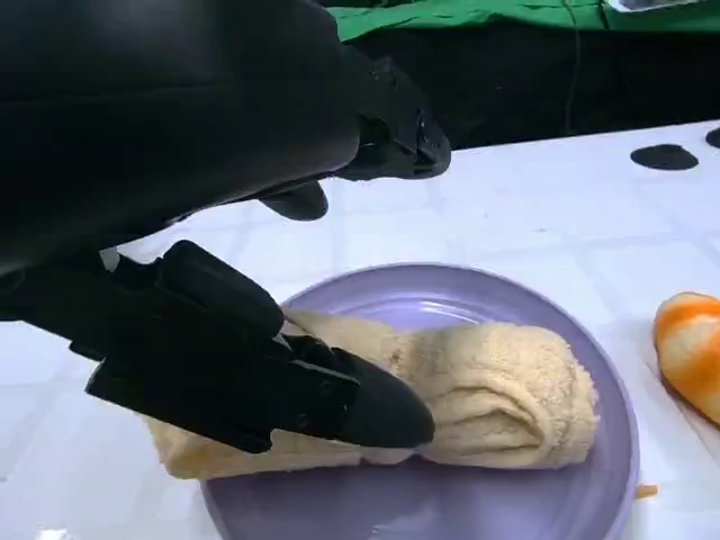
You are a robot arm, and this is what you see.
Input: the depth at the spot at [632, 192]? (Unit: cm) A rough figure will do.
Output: Approximately 38 cm.
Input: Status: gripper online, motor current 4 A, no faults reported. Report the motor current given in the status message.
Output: The motor current is 4 A.
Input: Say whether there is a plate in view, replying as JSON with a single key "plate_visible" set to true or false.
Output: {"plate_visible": true}
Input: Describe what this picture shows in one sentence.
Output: A black robotic hand reaches over a rolled beige cloth lying on a purple plate, on a white surface with an orange and cream object at the right.
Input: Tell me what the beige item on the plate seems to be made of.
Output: Soft, fluffy fabric
